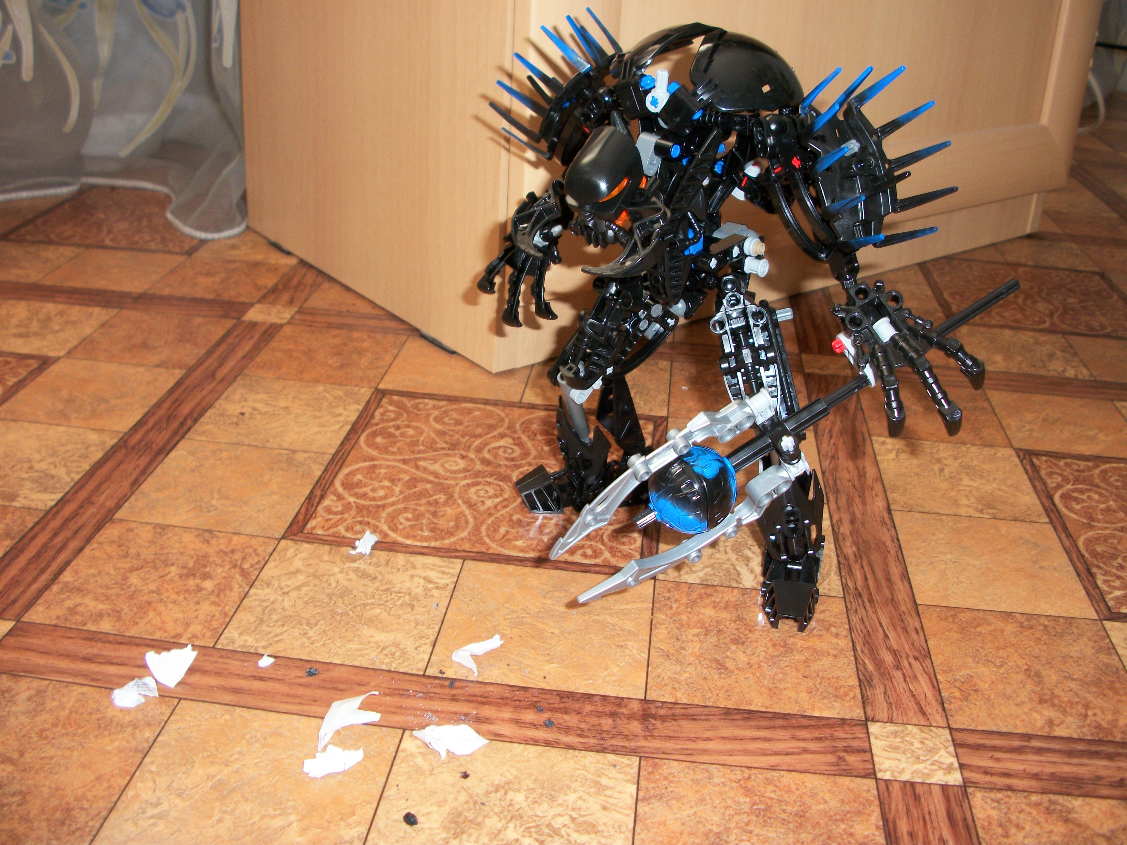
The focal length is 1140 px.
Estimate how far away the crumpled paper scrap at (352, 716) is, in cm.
40.6
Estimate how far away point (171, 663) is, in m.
0.425
